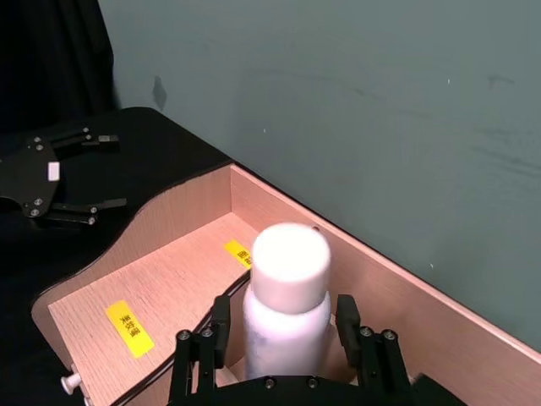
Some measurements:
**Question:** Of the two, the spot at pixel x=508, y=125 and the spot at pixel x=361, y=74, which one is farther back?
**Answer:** spot at pixel x=361, y=74

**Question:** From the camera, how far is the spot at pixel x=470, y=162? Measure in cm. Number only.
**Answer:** 30.6

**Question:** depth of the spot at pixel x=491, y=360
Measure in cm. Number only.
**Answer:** 18.2

